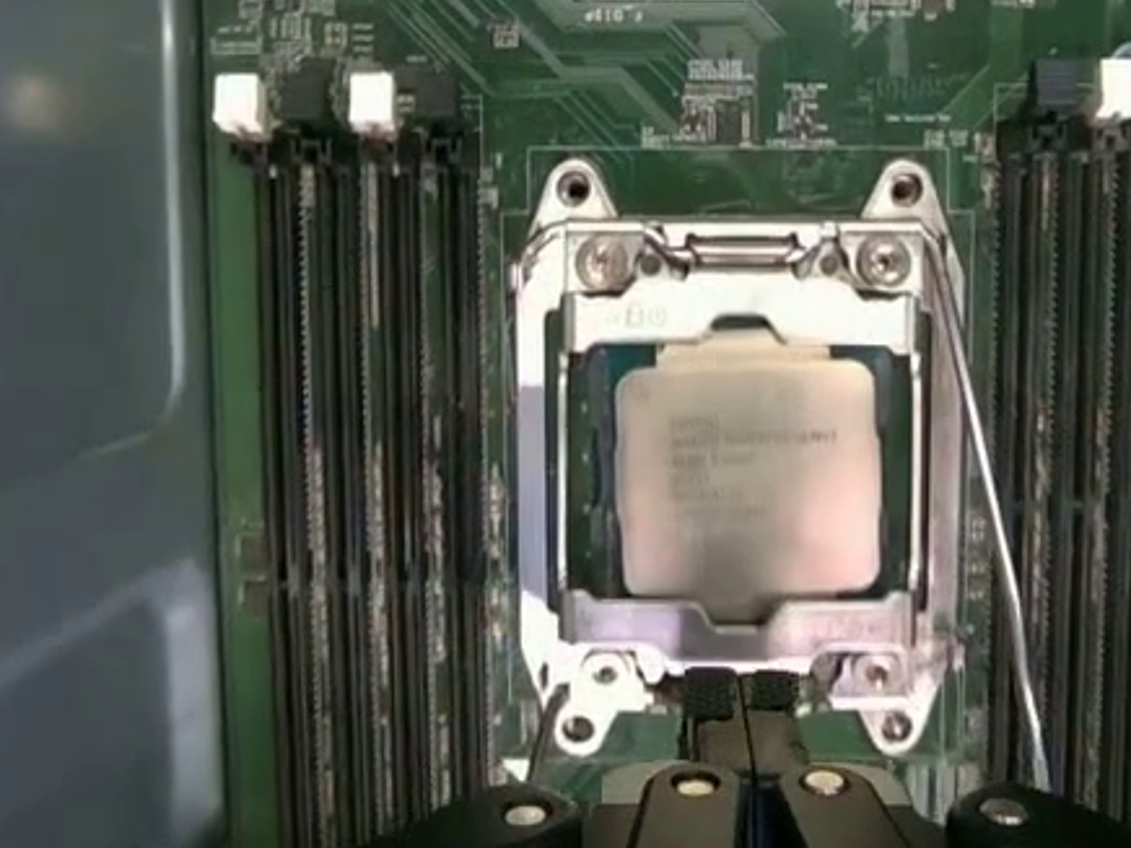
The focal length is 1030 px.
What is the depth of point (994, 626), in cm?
17.8
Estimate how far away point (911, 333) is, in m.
0.17
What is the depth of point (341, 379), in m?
0.17
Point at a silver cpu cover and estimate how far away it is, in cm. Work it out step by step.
Location: (750, 457)
Edge pixels: (517, 457), (963, 457)
Size in pixels = 963 - 517 = 446 px
Real size: about 7.6 cm
Depth = focal length * real size / size in pixels = 1030 * 7.6 / 446 = 17.6 cm
